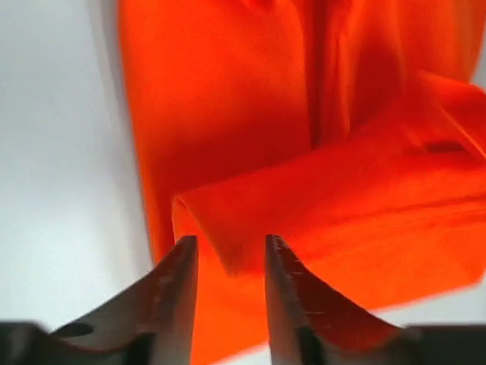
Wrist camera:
Operator: With respect to the gripper, is the orange cloth at 301,49 located on the left or on the right?
Robot: right
Operator: How far must you still advance to be level with the orange cloth at 301,49 in centimeters? Round it. Spell it out.
Robot: ten centimetres
